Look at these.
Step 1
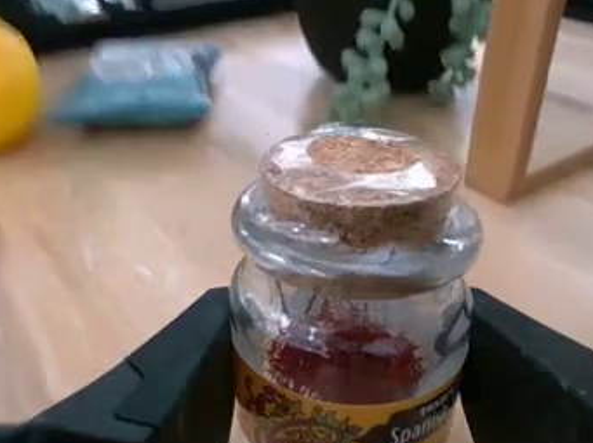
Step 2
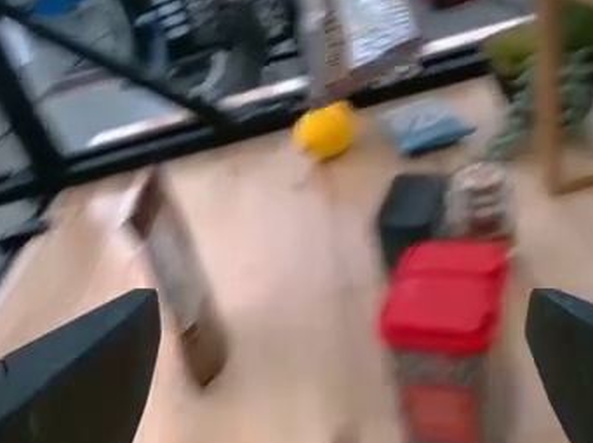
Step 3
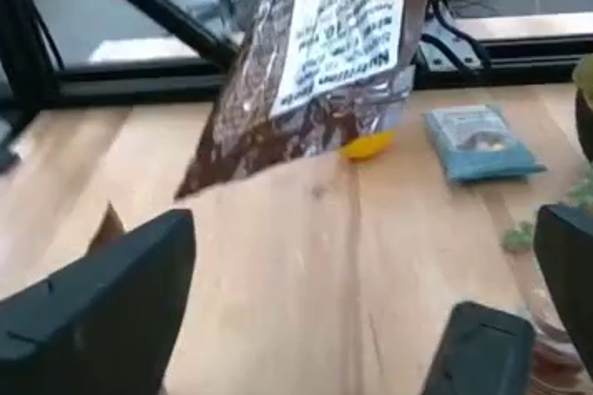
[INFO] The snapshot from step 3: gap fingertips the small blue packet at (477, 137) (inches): 13.1
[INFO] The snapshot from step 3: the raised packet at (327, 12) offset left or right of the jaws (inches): 0.3 left
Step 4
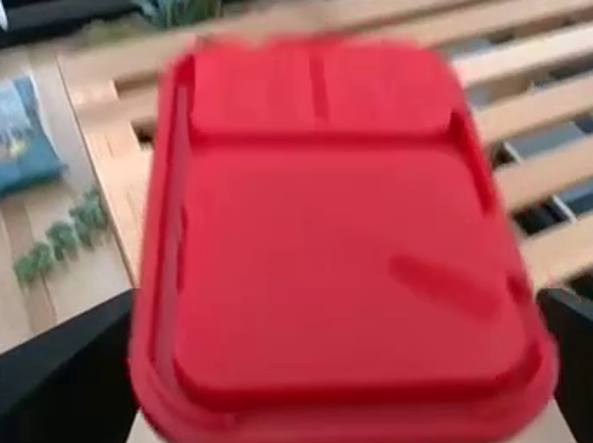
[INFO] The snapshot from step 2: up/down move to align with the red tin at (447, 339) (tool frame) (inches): 2.4 down
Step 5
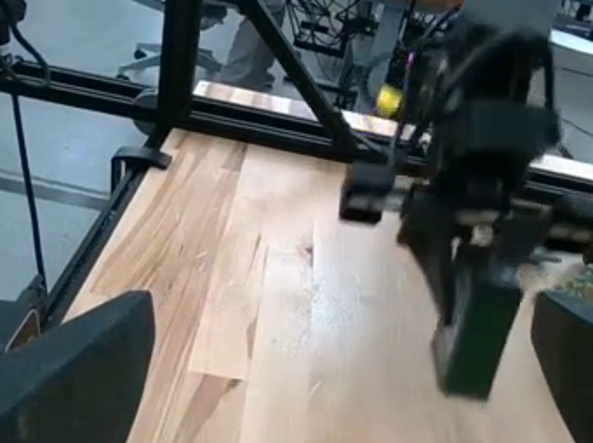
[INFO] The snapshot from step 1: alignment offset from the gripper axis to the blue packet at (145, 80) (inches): 3.1 left and 1.0 up
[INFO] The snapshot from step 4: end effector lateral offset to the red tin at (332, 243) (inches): 0.2 left
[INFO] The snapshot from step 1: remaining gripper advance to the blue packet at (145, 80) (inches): 6.4
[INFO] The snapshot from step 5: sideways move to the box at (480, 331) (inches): 3.7 right
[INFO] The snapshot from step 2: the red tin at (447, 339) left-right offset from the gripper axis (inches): 1.8 right
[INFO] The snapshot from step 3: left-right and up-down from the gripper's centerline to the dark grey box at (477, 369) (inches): 1.8 right and 3.3 down
